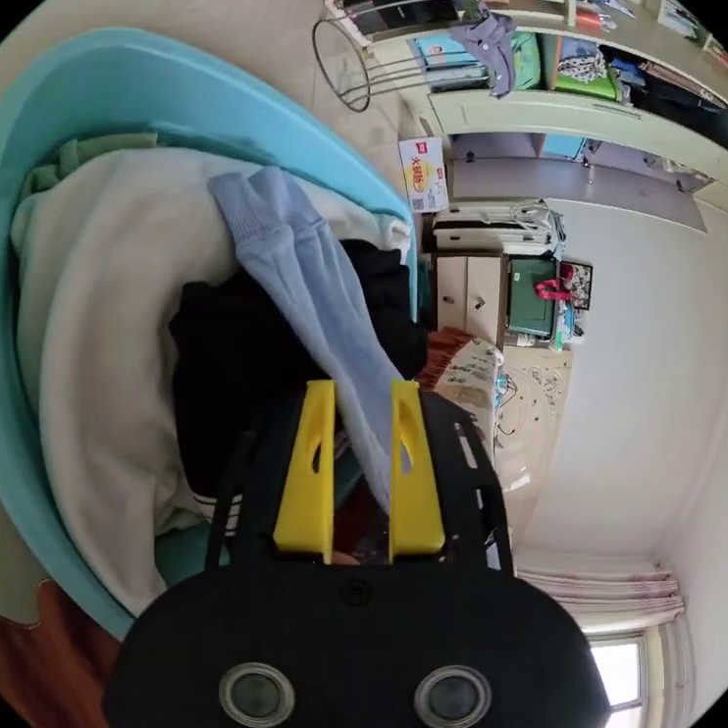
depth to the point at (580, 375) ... 1.66 m
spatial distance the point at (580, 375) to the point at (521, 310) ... 0.75 m
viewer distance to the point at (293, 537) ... 0.06 m
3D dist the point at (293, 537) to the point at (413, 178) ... 1.49 m
